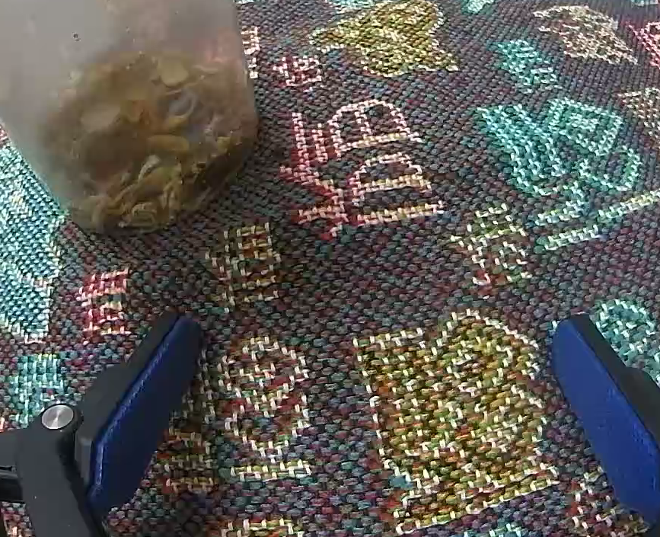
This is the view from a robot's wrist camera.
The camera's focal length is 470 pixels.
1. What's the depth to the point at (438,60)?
0.171 metres
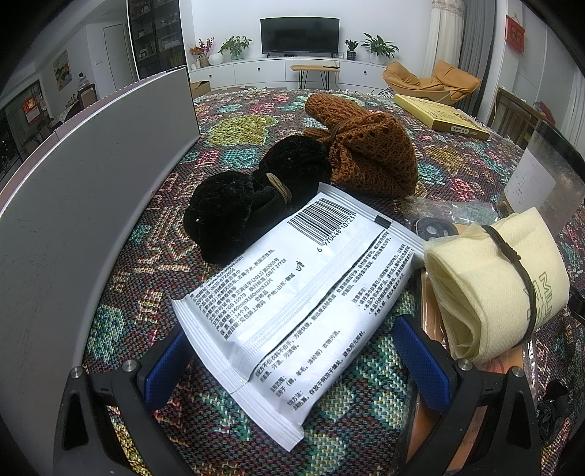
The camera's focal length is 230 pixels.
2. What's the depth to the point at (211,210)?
0.107 metres
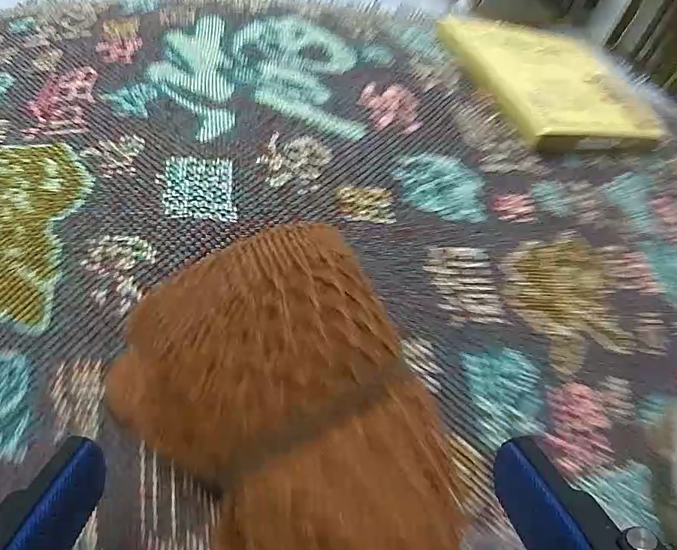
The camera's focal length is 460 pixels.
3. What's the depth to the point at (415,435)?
0.108 metres
